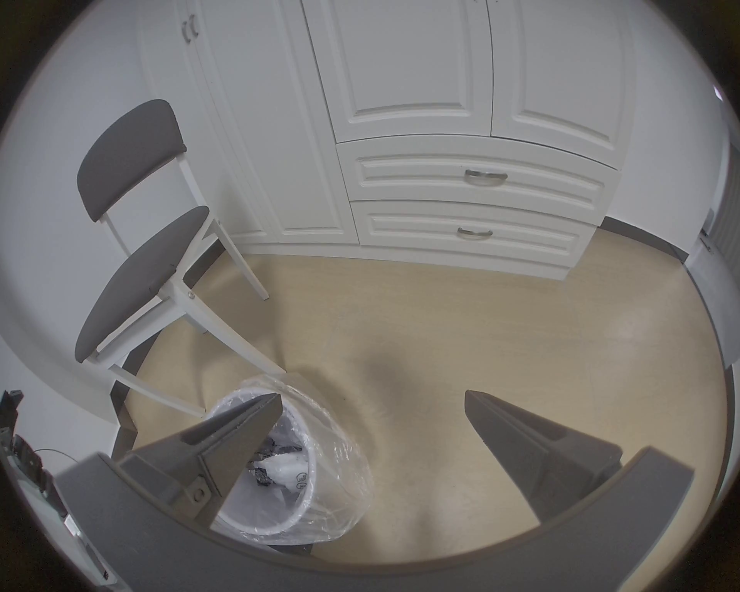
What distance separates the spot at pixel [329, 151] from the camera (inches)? Roughly 19.3 inches.
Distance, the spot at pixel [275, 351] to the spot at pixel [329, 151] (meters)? Just about 0.632 meters.
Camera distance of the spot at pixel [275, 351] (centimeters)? The spot at pixel [275, 351] sits about 60.1 centimeters away.
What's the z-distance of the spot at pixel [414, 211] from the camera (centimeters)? About 57.6 centimeters.
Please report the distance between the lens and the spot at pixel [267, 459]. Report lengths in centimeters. Its depth is about 27.4 centimeters.
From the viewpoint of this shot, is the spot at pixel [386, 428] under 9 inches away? No
